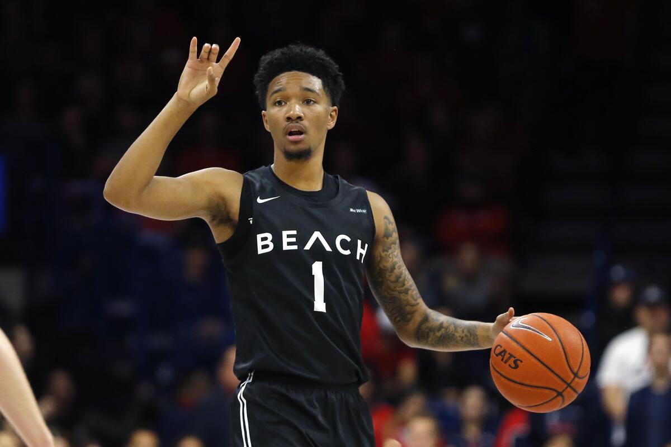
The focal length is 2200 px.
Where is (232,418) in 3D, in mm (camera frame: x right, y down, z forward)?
(-411, 784, 8820)

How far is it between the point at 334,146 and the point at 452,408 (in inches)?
248

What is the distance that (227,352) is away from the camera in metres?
19.8

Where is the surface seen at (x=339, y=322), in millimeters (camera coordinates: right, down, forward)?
(17, 403, 8992)

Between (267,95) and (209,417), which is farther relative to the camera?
(209,417)

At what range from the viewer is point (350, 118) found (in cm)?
2616

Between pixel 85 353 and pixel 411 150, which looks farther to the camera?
pixel 411 150

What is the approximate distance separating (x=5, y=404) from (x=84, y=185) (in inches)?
632

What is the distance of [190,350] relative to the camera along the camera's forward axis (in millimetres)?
21578

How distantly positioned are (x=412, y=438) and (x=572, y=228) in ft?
30.1

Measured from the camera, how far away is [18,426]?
7.17 metres

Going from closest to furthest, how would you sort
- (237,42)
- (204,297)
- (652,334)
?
1. (237,42)
2. (652,334)
3. (204,297)

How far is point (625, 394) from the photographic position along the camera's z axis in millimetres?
19047

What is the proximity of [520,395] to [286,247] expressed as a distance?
1251 mm

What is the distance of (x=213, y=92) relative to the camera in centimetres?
843

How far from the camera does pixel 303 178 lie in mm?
9445

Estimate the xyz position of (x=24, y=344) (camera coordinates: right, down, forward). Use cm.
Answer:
(-287, 112, 2030)

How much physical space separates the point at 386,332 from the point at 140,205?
1372cm

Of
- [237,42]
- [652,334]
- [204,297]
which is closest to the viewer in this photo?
[237,42]

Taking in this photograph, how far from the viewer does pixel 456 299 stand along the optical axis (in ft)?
72.3

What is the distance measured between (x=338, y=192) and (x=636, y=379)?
10.1 m

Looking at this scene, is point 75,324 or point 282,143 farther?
point 75,324

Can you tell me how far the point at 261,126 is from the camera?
25.5 m
